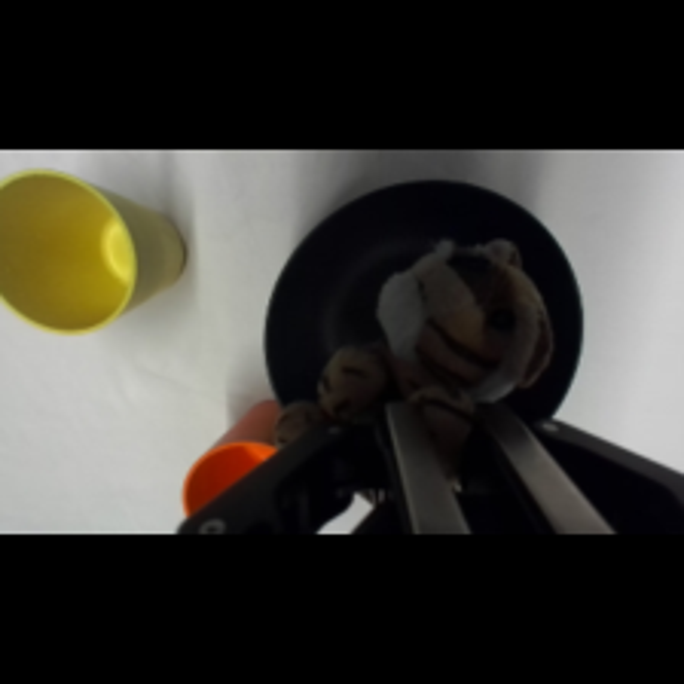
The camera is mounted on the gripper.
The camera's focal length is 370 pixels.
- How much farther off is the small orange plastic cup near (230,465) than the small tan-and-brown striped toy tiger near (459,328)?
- 137 mm
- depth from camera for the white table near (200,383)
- 280 mm
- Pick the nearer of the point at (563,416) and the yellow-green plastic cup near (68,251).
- The yellow-green plastic cup near (68,251)
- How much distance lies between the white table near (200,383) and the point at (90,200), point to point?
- 137 mm
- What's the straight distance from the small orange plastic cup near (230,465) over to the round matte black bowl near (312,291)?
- 132 mm
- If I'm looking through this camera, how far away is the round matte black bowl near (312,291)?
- 235 mm
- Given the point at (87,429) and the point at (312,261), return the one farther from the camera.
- The point at (87,429)
